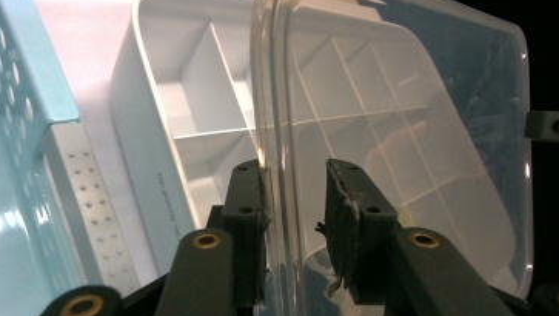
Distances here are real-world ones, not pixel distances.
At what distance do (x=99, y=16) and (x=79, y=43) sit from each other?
3.0 cm

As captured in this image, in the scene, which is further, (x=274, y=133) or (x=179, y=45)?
(x=179, y=45)

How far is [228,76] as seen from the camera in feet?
0.66

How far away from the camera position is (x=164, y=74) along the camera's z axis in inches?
9.12

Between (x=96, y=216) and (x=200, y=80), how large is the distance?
135 millimetres

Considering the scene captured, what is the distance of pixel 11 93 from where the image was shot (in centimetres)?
13.3

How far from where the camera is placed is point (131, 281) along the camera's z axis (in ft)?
0.35

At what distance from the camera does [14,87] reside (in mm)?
127

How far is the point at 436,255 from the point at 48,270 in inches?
6.45

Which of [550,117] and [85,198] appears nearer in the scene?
[85,198]

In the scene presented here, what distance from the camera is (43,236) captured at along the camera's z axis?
142 mm

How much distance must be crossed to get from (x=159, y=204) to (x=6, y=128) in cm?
8.0

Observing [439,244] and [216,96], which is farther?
[216,96]

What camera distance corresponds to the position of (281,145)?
0.345 ft

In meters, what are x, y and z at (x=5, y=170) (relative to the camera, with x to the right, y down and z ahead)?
(-0.138, 0.006, 0.162)

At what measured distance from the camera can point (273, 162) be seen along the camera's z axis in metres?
0.10

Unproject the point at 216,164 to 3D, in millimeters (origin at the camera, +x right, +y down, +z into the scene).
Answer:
(-43, 4, 225)
